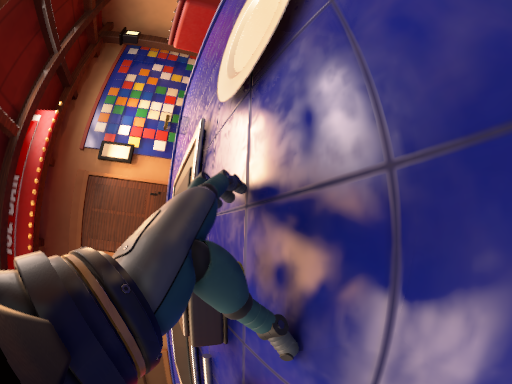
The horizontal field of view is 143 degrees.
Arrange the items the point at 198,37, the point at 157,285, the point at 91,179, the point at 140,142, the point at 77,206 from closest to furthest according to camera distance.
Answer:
1. the point at 157,285
2. the point at 198,37
3. the point at 77,206
4. the point at 91,179
5. the point at 140,142

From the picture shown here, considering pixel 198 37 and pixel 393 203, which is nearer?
pixel 393 203

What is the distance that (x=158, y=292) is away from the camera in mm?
64

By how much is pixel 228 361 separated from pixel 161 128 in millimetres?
3841

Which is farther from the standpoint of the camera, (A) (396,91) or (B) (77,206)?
(B) (77,206)

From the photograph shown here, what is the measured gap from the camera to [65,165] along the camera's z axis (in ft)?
8.16

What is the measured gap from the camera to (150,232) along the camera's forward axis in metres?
0.09

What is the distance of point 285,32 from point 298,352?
30.9cm

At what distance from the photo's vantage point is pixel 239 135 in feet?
0.89

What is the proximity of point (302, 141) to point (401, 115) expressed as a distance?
0.258 ft

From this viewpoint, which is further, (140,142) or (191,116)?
(140,142)

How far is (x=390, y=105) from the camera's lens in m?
0.08

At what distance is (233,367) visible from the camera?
8.08 inches

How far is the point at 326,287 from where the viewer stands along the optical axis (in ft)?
0.35

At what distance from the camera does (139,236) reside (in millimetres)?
83

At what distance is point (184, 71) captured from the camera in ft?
12.47

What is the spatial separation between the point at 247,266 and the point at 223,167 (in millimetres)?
168

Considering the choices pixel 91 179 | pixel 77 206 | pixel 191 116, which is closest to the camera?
pixel 191 116

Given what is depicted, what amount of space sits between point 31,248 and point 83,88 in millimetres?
3215

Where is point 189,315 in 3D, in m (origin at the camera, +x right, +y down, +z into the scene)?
(-0.084, 0.155, 0.217)

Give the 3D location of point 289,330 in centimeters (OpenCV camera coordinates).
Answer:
(2.5, 10.4, 12.9)

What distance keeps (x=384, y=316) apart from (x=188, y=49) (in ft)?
7.74

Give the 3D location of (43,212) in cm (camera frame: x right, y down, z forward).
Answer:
(-365.1, 35.2, 216.0)
